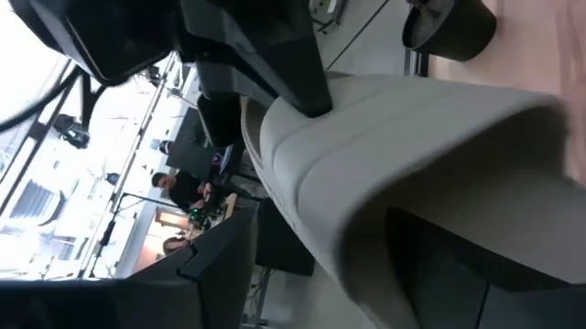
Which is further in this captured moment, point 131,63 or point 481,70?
point 481,70

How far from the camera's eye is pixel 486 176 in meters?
0.097

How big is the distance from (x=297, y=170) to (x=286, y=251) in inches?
103.43

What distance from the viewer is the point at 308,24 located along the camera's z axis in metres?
0.130

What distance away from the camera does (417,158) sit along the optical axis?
7.7cm

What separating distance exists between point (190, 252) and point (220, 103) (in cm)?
13.5

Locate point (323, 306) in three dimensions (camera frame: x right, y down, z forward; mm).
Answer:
(220, 1092, 2310)

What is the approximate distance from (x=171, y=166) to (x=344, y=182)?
10.068ft

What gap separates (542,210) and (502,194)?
0.011 meters

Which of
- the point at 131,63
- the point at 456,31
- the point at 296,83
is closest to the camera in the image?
the point at 296,83

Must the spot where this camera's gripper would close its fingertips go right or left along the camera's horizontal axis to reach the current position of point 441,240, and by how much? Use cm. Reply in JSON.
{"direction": "right", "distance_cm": 2.8}

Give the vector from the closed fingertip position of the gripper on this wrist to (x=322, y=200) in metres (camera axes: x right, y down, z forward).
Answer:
(-0.003, -0.010, -0.027)

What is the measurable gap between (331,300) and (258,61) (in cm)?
237.7

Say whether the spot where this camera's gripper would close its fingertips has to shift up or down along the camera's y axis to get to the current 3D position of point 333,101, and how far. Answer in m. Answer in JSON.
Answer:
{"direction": "up", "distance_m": 0.046}

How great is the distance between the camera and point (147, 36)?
6.10 inches

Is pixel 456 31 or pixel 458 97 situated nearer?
pixel 458 97

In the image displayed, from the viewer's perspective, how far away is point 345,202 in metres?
0.077

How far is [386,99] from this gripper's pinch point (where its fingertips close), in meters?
0.050

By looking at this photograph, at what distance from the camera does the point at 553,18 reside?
0.373 m

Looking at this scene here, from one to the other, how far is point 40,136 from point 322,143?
2.860 metres

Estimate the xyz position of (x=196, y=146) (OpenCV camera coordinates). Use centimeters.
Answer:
(-99.8, -20.7, 298.4)

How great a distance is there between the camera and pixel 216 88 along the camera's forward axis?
0.160 m

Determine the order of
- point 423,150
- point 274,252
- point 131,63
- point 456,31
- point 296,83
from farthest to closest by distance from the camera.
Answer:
1. point 274,252
2. point 456,31
3. point 131,63
4. point 296,83
5. point 423,150

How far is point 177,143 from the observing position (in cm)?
293.7

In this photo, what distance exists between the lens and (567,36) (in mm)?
350

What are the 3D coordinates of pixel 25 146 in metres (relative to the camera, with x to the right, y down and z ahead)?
(-1.967, -0.149, 2.136)
